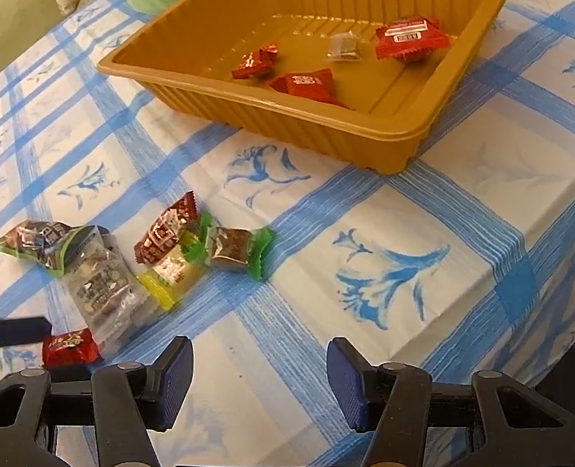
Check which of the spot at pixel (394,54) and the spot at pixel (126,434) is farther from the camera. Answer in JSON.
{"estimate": "spot at pixel (394,54)"}
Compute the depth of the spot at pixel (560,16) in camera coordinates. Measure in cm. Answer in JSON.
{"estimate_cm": 30}
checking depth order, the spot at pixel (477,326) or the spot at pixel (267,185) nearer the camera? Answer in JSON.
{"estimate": "spot at pixel (477,326)"}
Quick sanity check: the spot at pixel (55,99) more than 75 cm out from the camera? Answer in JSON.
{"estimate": false}
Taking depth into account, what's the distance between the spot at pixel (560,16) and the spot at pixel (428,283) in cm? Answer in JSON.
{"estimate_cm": 29}
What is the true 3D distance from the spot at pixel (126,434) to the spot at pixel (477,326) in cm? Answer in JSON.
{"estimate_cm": 18}
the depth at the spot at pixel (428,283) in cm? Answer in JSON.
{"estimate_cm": 20}
